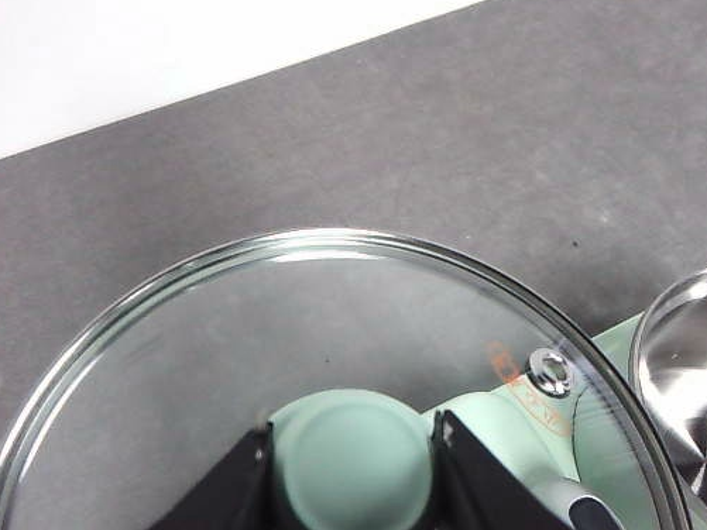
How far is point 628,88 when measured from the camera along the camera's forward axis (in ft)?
2.014

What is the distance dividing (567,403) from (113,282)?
1.295 feet

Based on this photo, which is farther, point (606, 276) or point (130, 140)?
point (130, 140)

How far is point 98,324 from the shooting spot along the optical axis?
0.514 ft

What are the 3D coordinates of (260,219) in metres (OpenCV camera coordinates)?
(-0.075, -0.037, 0.516)

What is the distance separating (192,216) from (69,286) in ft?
0.346

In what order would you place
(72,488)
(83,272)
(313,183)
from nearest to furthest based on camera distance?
(72,488) → (83,272) → (313,183)

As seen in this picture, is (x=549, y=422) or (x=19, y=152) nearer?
(x=549, y=422)

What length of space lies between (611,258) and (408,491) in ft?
1.481

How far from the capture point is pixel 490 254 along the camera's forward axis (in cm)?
50.6

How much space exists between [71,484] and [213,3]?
45.4 centimetres

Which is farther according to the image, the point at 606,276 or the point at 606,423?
the point at 606,276

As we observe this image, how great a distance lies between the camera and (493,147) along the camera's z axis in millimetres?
568

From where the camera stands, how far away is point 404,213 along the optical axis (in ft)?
1.724

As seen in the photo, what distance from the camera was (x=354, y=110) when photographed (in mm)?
587

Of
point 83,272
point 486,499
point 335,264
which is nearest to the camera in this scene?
point 486,499

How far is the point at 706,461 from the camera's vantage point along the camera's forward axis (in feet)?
1.205

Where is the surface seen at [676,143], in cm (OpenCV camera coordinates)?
(28.8, -10.9, 57.8)

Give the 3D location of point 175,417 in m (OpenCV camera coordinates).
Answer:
(-0.043, 0.037, 0.156)

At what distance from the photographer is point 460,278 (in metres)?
0.179

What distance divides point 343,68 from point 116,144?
8.68 inches

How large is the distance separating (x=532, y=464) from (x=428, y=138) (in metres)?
0.444

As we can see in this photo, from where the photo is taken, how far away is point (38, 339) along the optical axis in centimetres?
45.1
